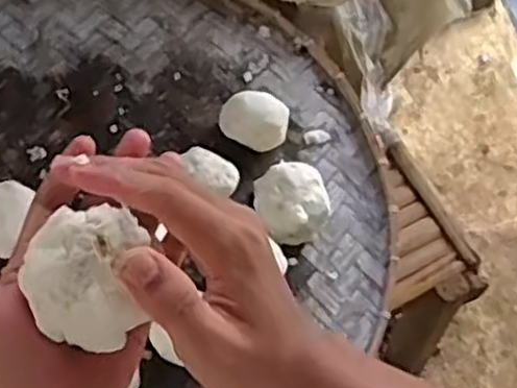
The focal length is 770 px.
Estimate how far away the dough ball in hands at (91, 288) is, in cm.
37.5
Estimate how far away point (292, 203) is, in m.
0.82
